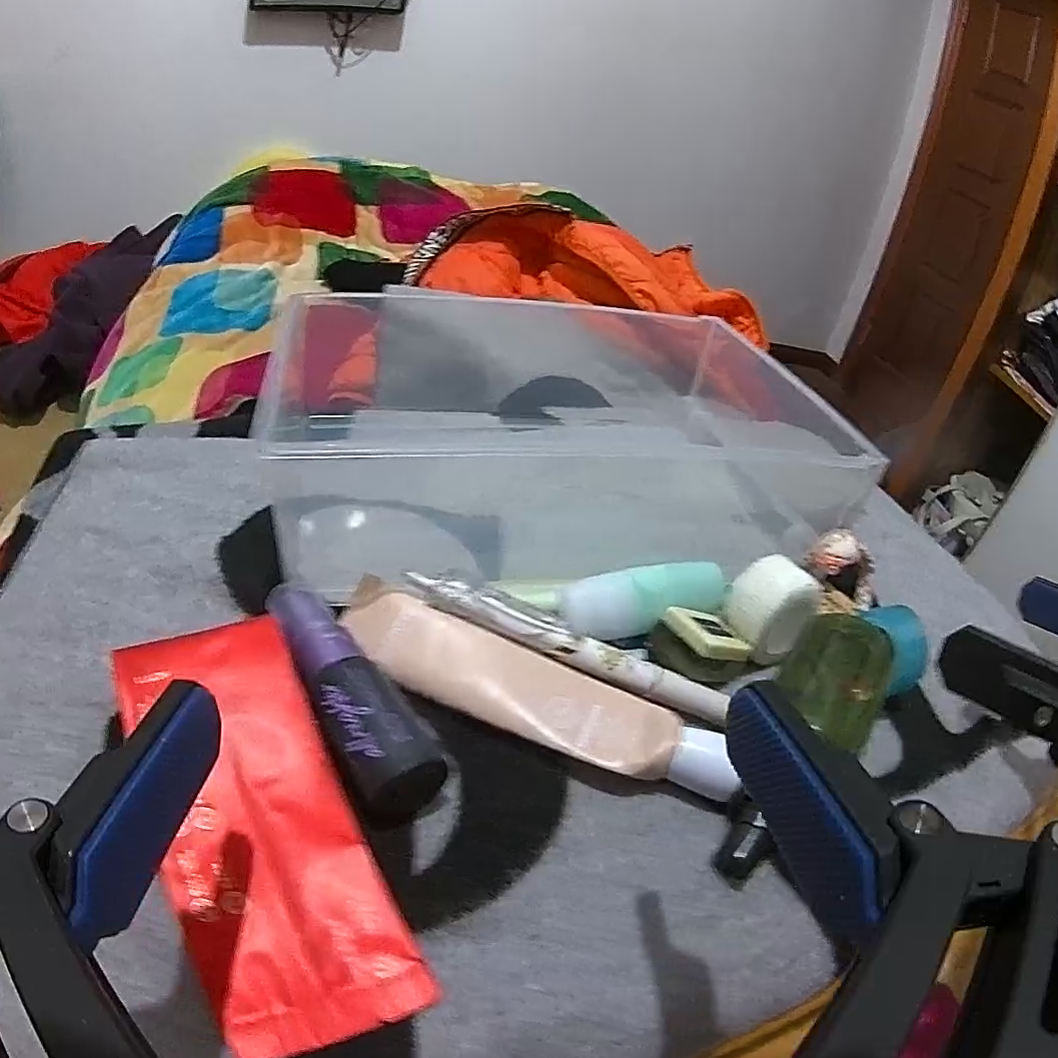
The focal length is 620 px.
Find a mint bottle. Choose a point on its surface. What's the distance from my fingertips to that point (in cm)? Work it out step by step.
Where the fingertips would meet: pixel (472, 672), depth ≈ 13.1 cm
Mint bottle: pixel (634, 602), depth ≈ 22.0 cm
Forward = object depth - fingertip depth = 22.0 - 13.1 = 8.9 cm
Right of the fingertips ≈ 5.9 cm
Down from the fingertips ≈ -0.2 cm
Straight-line distance = √(forward² + right² + down²) = √(8.9² + 5.9² + (-0.2)²) = 10.7 cm
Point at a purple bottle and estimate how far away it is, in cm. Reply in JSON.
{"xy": [353, 707], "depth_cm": 16.3}
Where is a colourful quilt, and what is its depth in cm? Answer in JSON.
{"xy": [233, 286], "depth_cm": 63.9}
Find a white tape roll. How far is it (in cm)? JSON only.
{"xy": [774, 607], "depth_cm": 21.0}
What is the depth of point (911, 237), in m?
1.709
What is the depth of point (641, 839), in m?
0.162
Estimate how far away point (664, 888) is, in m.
0.148
